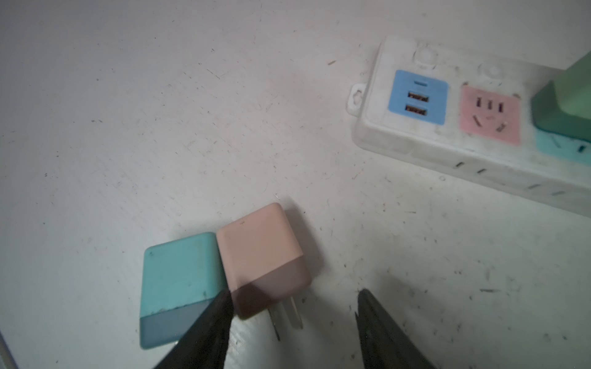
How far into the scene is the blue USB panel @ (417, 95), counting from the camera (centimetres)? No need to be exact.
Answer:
13 cm
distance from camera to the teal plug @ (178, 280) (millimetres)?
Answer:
104 mm
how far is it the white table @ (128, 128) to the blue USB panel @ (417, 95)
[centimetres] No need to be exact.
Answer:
22 cm
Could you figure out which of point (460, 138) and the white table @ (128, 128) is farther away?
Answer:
the white table @ (128, 128)
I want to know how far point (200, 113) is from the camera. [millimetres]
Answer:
171 mm
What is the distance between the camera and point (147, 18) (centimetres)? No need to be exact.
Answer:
21 cm
